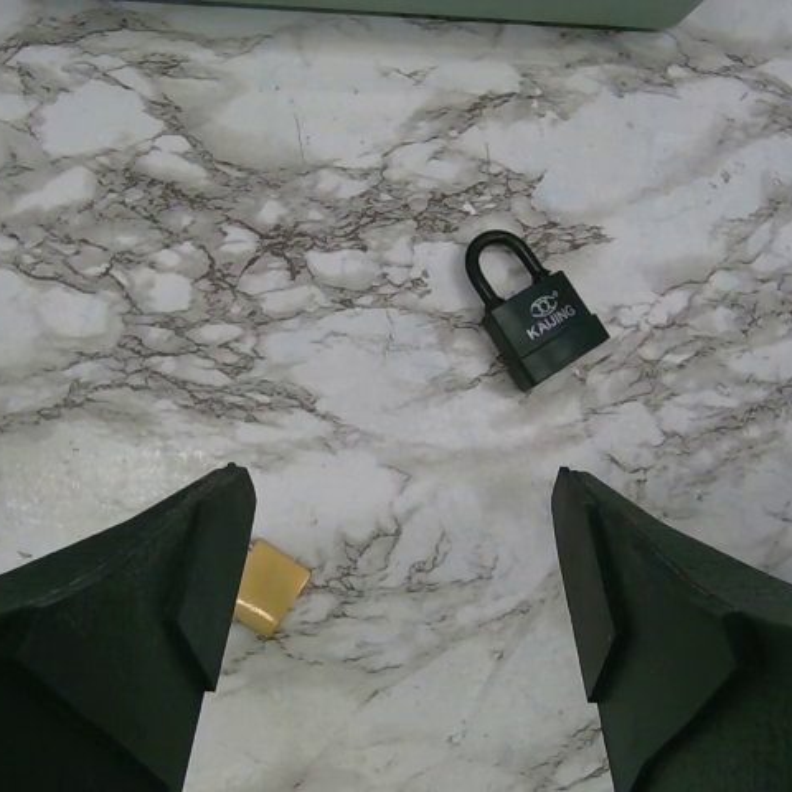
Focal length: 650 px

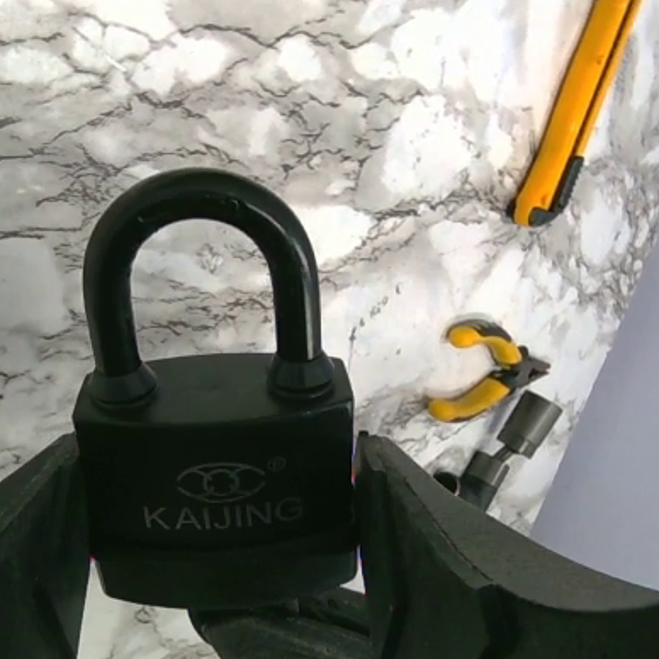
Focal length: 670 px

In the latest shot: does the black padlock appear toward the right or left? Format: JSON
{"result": "left"}
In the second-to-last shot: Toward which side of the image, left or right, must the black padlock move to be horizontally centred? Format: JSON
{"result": "left"}
